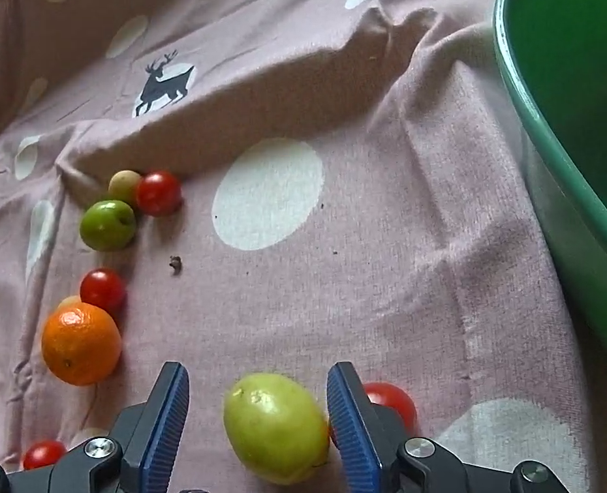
[request] Is the point at [489, 30] less than 8 cm away from where the picture was taken?
[reply] nope
[request] Is the point at [366, 255] less than 8.4 cm away from where the picture was taken?
[reply] nope
[request] Is the point at [509, 412] less than 7 cm away from where the picture was taken?
[reply] nope
[request] Is the point at [75, 5] less than 30 cm away from where the picture was taken?
[reply] nope
